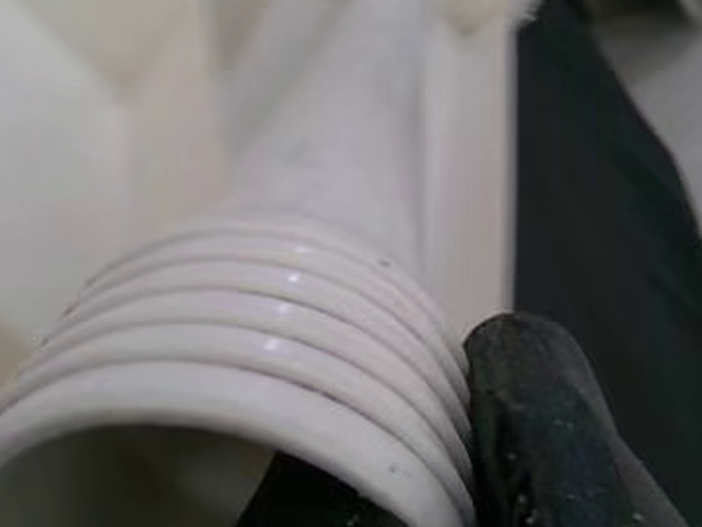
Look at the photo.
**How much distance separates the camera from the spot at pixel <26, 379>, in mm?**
64 millimetres.

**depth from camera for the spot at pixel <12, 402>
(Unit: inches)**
I'd say 2.5 inches.

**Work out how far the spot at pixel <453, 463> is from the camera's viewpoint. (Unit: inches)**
Approximately 2.6 inches.

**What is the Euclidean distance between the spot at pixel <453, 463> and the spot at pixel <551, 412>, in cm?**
approx 1.0 centimetres

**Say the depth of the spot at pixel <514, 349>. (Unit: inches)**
Depth: 3.0 inches.

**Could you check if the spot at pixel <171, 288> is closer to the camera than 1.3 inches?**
no

